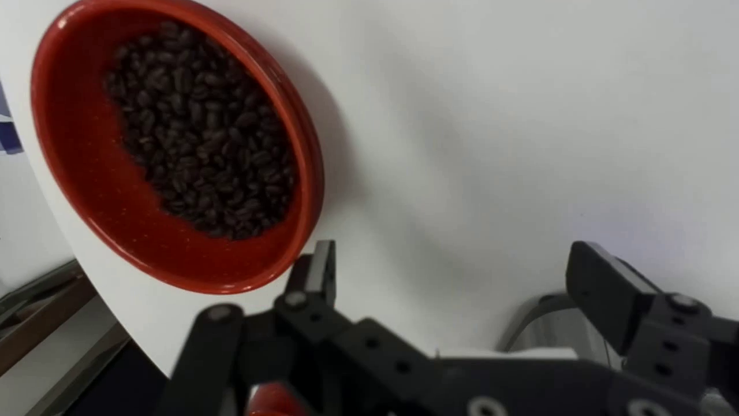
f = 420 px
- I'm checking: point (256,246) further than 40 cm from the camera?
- no
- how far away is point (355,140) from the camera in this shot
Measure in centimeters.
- Somewhere near 26.4 cm.
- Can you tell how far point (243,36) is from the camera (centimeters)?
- Looks like 19.0 cm.
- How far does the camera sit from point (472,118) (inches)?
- It's 9.4 in away.
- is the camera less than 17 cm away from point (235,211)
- no
